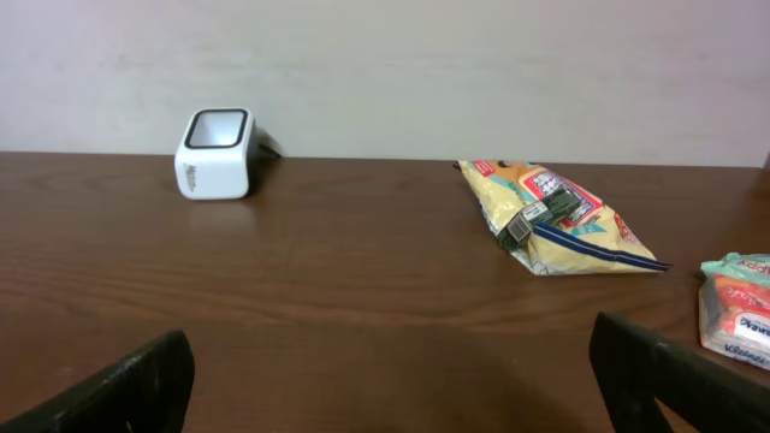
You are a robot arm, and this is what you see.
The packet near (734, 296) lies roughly 348 millimeters from the fingertips.
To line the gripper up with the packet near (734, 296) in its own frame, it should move 275 millimeters right and 113 millimeters down.
